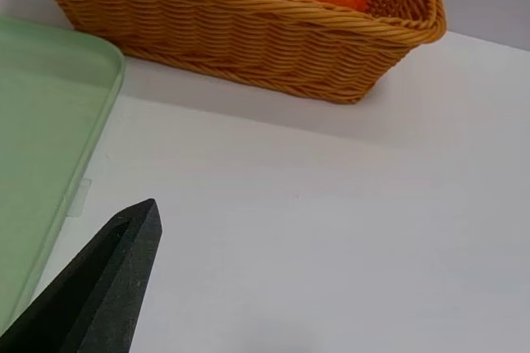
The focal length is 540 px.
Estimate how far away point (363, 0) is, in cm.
41.3
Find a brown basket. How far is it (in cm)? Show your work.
Position in the image: (189, 19)
Edges: (70, 21), (445, 21)
Size in the image = 445 − 70 = 375 px
Real size ≈ 26.4 cm
Depth = focal length × real size ÷ size in the image = 540 × 26.4 ÷ 375 = 38.0 cm
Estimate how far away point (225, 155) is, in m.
0.362
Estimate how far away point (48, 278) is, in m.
0.272
